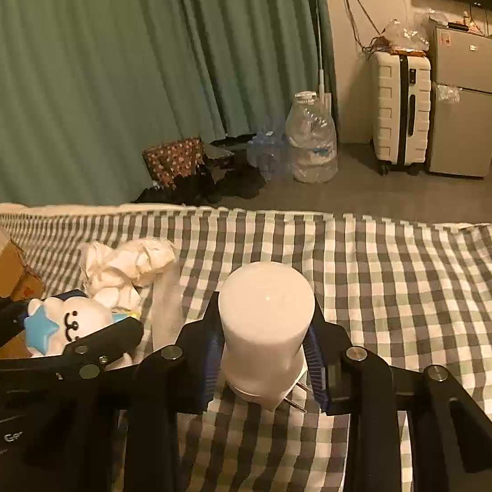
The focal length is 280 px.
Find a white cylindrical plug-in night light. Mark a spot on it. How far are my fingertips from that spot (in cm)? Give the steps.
Where the fingertips would meet: pixel (266, 305), depth ≈ 12.9 cm
White cylindrical plug-in night light: pixel (266, 331), depth ≈ 8.8 cm
Ahead = object depth - fingertip depth = 8.8 - 12.9 = -4.1 cm
Right of the fingertips ≈ 0.0 cm
Down from the fingertips ≈ -0.2 cm
Total distance = √(ahead² + right² + down²) = √((-4.1)² + 0.0² + (-0.2)²) = 4.1 cm
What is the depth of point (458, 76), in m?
0.90
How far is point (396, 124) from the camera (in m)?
1.17
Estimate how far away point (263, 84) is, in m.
1.66
